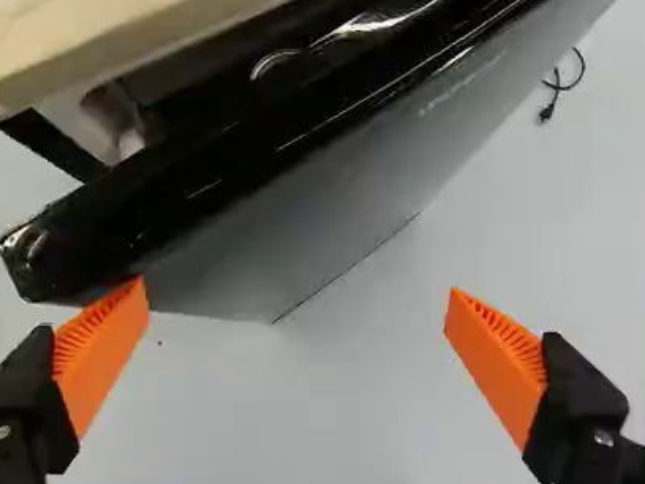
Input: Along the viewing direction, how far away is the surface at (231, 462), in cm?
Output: 81.4 cm
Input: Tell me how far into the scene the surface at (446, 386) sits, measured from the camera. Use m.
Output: 0.886 m
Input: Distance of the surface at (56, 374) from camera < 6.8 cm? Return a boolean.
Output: false
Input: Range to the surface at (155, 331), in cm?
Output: 87.7 cm
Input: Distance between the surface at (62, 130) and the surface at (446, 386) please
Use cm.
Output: 88.5 cm
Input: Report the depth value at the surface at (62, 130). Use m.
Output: 0.223 m
